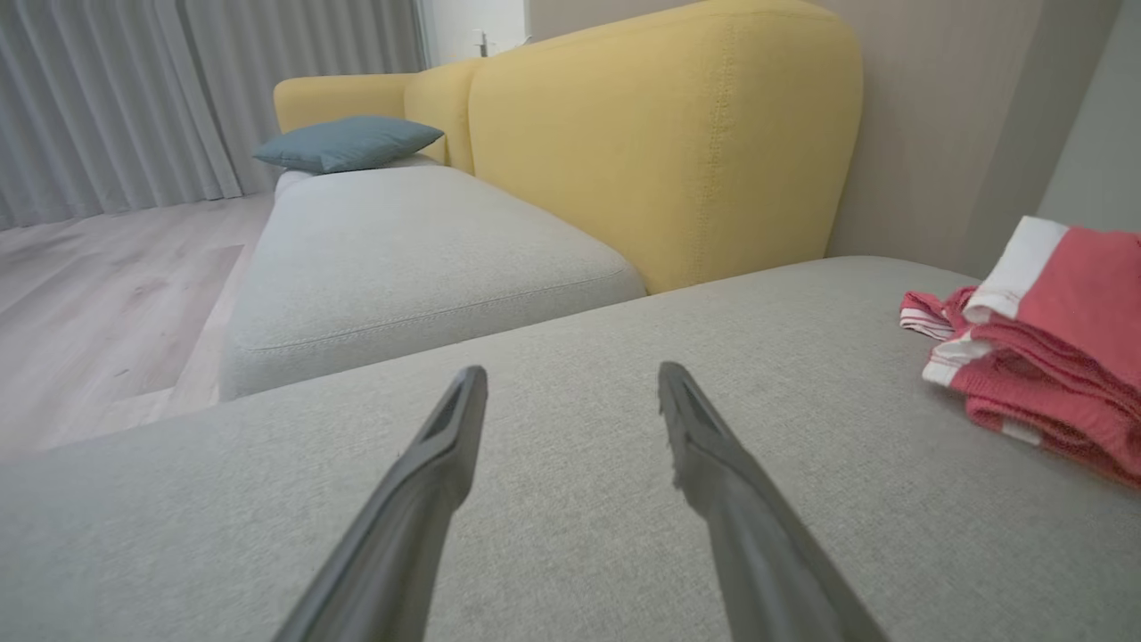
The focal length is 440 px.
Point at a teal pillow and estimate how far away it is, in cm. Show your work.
Position in the image: (362, 141)
Opposite edges: (254, 153), (442, 134)
Span in pixels = √((442 − 254)² + (153 − 134)²) = 189 px
True span ≈ 65.6 cm
Depth = focal length × true span ÷ span in pixels = 440 × 65.6 ÷ 189 = 152.7 cm
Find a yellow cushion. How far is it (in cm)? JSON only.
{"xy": [663, 123], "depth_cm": 59.4}
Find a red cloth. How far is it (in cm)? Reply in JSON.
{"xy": [1036, 331], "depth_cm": 21.6}
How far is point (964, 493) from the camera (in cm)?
21.3
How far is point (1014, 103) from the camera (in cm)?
50.1
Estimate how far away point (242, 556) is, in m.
0.193
